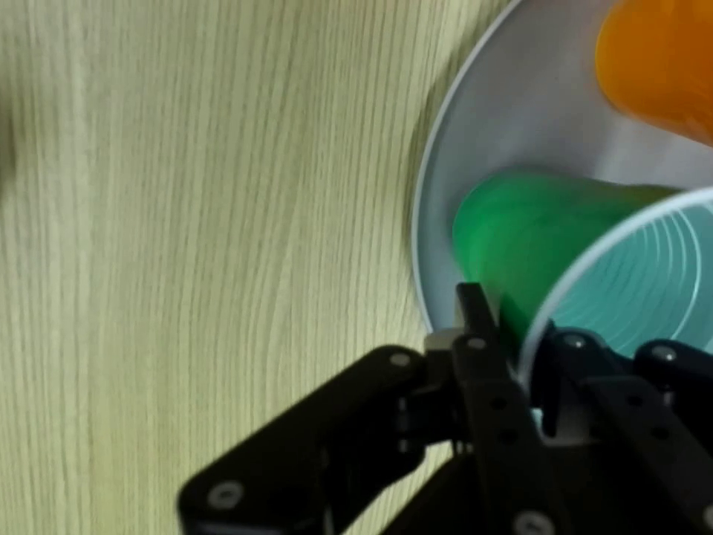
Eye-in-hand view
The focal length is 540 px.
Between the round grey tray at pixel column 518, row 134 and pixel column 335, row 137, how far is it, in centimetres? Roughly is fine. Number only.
8
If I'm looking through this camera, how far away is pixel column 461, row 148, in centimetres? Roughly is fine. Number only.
24
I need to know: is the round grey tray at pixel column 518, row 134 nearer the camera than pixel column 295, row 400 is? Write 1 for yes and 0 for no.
1
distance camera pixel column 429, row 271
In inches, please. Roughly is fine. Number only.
10
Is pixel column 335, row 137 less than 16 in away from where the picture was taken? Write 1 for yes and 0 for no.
1
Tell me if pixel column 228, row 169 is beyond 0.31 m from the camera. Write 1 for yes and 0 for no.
0
